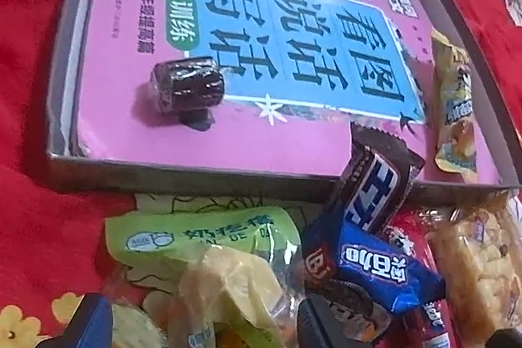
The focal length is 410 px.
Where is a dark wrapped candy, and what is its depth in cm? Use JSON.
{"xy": [185, 83], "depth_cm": 18.6}
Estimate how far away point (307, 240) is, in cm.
16.7
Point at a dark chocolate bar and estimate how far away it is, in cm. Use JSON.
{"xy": [378, 187], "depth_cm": 16.1}
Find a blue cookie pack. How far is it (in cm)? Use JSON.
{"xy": [371, 267], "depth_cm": 15.5}
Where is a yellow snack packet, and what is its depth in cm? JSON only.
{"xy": [453, 106], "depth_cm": 23.3}
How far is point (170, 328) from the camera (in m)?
0.14
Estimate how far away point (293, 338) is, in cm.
13.9
